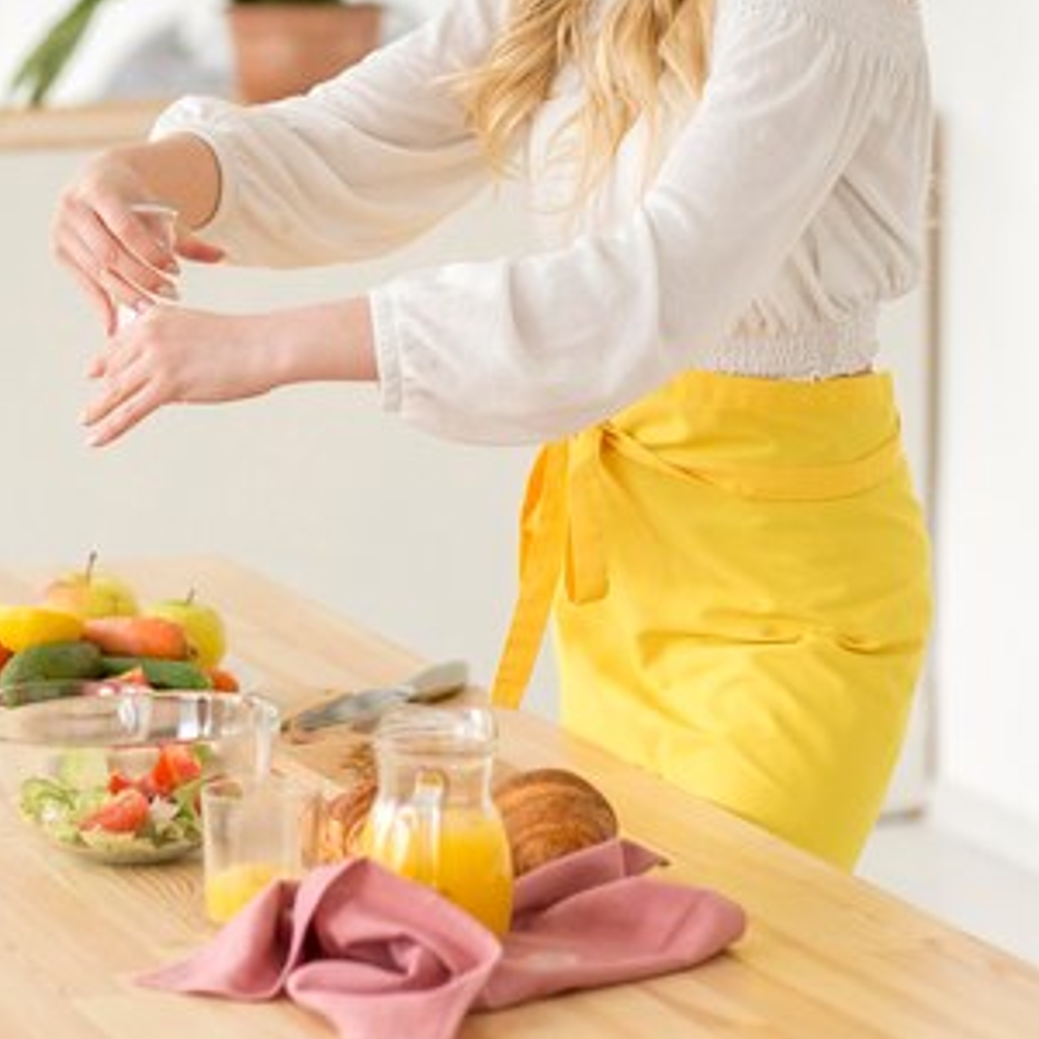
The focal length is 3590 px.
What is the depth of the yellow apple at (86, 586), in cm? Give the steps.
Edge pixels: (86, 559), (137, 613)
Physical size ~ 5.3 cm
Size in the image = sqrt((137 - 86)**2 + (613 - 559)**2) = 74 px
Distance = focal length * physical size / size in the image = 3590 * 5.3 / 74 = 257.1 cm
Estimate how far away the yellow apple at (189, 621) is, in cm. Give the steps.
Edge pixels: (158, 600), (221, 668)
Physical size ~ 6.4 cm
Size in the image = sqrt((221 - 158)**2 + (668 - 600)**2) = 93 px
Distance = focal length * physical size / size in the image = 3590 * 6.4 / 93 = 247.1 cm
